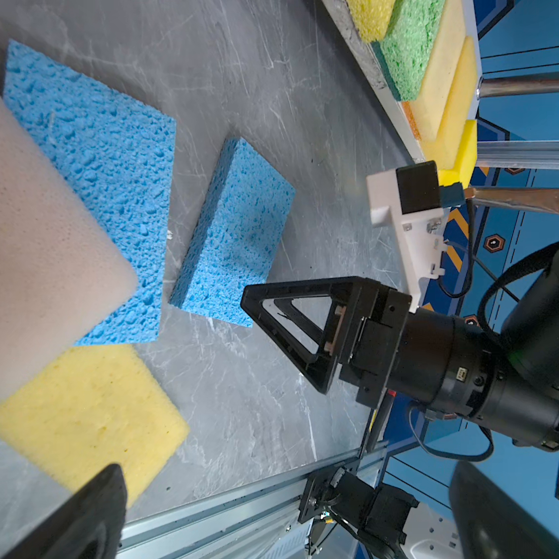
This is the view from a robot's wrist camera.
Moving straight from the camera at a steady speed, which of the blue sponge at pixel (104,137) or the pale yellow sponge at pixel (428,106) would be reached sooner? the blue sponge
If the camera's view of one object were obstructed by the other after lining them up, which would be doing the obstructing, the blue sponge at pixel (104,137) or the pale yellow sponge at pixel (428,106)? the blue sponge
If the photo is rotated 180 degrees, on which side of the blue sponge at pixel (104,137) does the pale yellow sponge at pixel (428,106) appear, right or left? left
To swap the pale yellow sponge at pixel (428,106) and the blue sponge at pixel (104,137), which way should someone at the camera slide the pale yellow sponge at pixel (428,106), left or right? left
